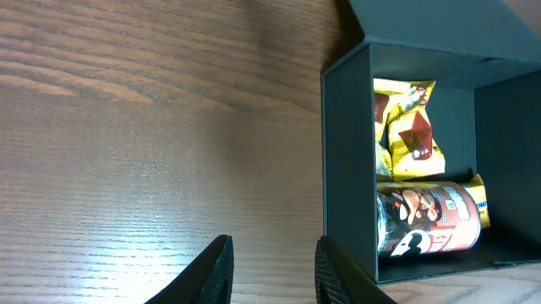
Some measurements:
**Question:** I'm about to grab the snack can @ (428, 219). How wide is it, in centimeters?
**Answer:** 6.0 cm

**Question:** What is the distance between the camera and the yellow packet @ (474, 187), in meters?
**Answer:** 0.288 m

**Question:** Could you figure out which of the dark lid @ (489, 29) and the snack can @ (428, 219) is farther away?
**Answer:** the dark lid

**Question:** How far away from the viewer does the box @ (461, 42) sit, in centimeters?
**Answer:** 23.2 cm

